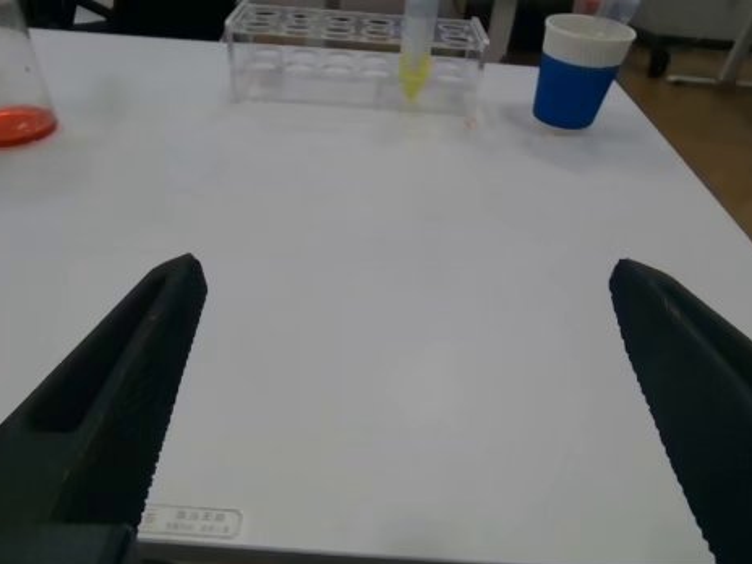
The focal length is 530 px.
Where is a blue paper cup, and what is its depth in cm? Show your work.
Pixel: (587, 41)
Endpoints: (539, 66), (613, 77)
Span in the image = √((613 - 539)² + (77 - 66)²) = 75 px
Physical span ≈ 6.5 cm
Depth = focal length × physical span / span in the image = 530 × 6.5 / 75 = 45.9 cm
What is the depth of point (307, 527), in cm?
21.9
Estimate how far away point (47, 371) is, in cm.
26.8
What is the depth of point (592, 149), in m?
0.48
